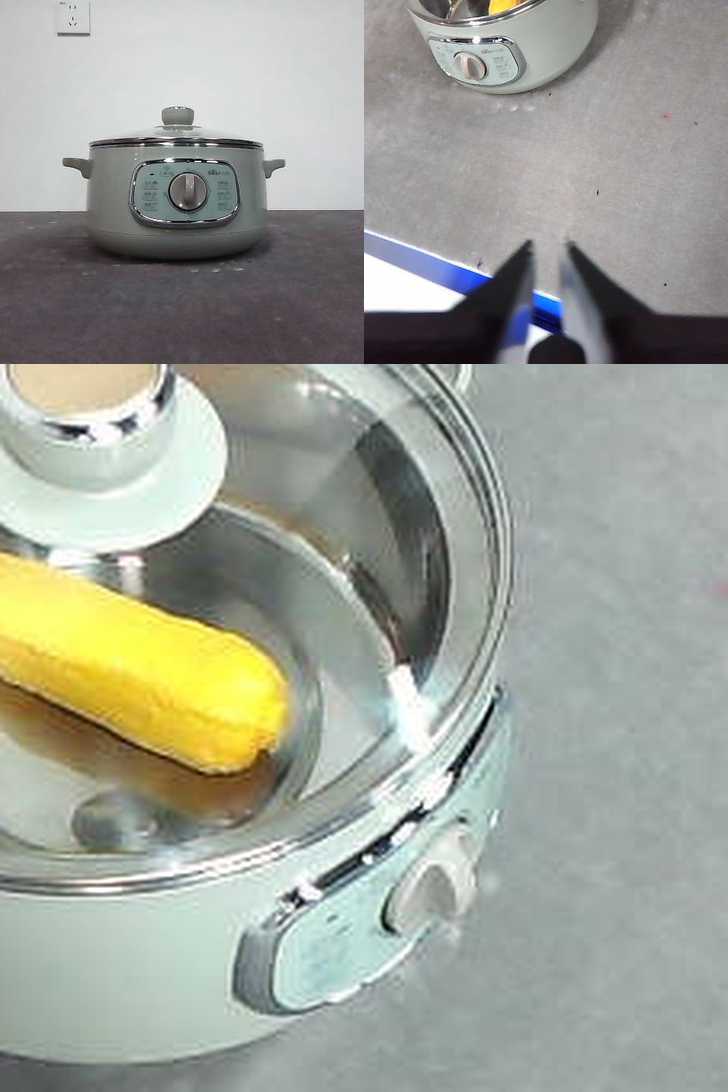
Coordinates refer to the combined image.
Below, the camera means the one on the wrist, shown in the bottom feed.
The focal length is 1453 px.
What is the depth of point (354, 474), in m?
0.485
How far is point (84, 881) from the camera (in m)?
0.367
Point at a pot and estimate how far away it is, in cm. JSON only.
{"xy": [56, 990], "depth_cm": 41.6}
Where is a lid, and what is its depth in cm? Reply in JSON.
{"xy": [332, 446], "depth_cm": 48.4}
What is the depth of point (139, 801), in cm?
48.2
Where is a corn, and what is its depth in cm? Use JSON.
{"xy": [104, 657], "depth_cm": 45.6}
